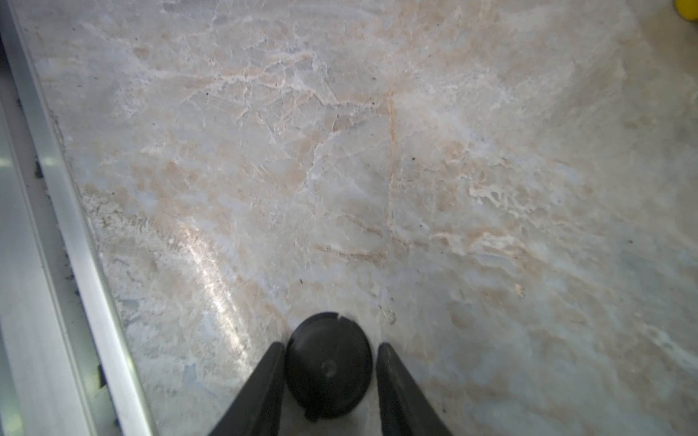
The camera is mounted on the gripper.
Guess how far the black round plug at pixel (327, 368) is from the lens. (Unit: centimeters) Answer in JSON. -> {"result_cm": 9.5}
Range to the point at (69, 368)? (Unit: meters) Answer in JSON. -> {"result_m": 0.096}
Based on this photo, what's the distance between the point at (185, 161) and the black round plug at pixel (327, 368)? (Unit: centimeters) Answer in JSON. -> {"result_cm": 10.9}
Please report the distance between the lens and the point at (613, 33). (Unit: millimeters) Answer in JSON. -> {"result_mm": 155}
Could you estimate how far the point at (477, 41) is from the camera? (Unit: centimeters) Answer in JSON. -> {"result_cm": 14.8}
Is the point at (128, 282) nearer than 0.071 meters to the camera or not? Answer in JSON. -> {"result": false}
